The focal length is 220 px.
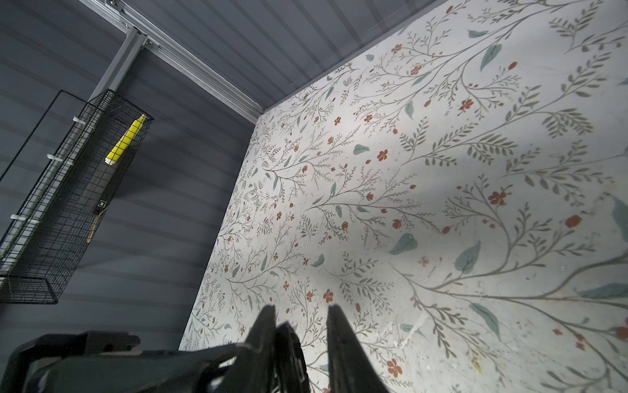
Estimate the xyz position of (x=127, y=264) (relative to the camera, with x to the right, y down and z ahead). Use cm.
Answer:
(-44.3, 17.4, 55.9)

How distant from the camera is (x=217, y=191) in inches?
28.12

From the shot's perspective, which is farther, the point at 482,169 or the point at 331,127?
the point at 331,127

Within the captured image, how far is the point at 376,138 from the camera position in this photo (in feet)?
1.12

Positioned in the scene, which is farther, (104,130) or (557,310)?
(104,130)

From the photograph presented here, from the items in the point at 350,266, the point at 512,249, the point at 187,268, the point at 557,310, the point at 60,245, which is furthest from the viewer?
the point at 187,268

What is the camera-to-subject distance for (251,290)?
17.19 inches

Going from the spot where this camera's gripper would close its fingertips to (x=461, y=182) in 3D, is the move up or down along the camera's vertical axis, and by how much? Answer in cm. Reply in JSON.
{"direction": "up", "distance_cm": 5.9}

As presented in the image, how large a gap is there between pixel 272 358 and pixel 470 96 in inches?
12.50

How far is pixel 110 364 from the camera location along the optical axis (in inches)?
3.98

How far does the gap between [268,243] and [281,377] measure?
14.86 inches

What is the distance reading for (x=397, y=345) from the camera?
22.1cm

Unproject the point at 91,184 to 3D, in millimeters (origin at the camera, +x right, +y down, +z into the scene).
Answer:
(-490, -15, 510)

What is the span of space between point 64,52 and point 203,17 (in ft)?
1.07

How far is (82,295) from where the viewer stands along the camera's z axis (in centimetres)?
50.5

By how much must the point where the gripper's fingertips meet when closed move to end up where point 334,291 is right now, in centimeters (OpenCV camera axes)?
(4.4, 7.6, 20.2)

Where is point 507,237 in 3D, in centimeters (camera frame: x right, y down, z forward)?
(17.9, 3.7, 19.1)

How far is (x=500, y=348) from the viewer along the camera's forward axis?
17.0 cm

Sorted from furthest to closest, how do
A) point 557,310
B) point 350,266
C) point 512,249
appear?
point 350,266
point 512,249
point 557,310

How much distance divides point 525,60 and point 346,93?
26.2 centimetres

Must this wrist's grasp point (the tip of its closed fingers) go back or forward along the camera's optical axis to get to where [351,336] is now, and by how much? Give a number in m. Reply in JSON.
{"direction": "back", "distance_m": 0.021}

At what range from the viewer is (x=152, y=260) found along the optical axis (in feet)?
1.95

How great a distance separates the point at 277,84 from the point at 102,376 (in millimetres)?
690

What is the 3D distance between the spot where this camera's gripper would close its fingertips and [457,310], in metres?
0.18

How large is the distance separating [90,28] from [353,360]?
0.83 m

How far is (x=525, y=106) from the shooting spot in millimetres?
215
